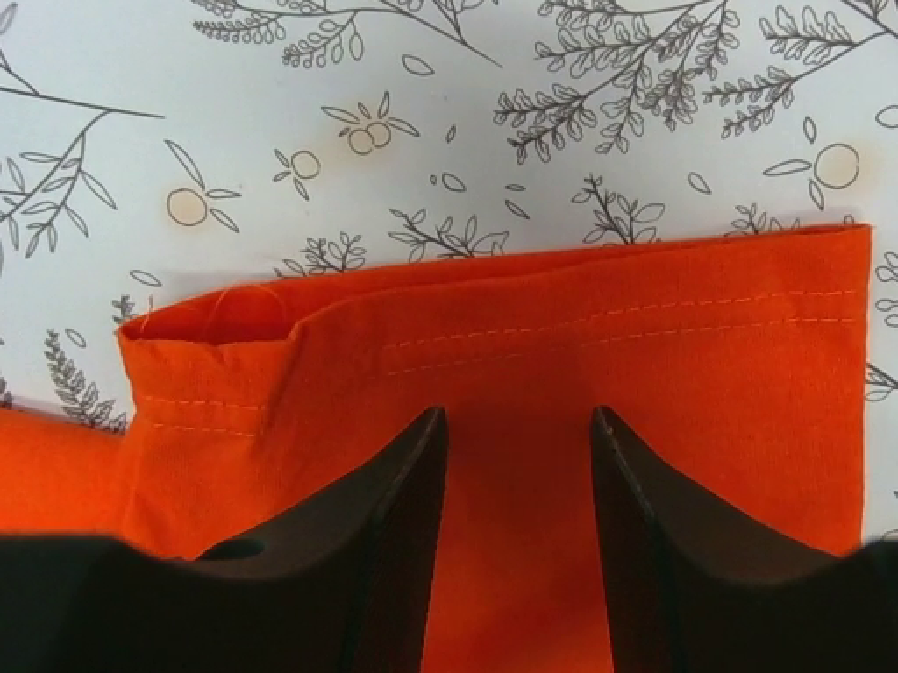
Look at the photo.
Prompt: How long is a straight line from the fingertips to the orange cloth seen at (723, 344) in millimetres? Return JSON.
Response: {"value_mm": 47}

